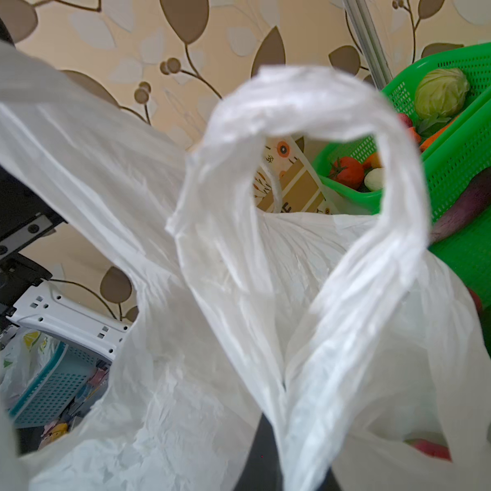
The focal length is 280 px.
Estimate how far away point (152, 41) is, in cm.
55.1
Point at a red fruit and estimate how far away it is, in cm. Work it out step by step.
Location: (346, 172)
Endpoints: (332, 164), (363, 178)
Size in pixels = √((363 − 332)² + (178 − 164)²) = 34 px
Physical size ≈ 7.1 cm
Depth = focal length × physical size / size in pixels = 280 × 7.1 / 34 = 58.5 cm
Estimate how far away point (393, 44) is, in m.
0.673
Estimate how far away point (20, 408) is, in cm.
69.0
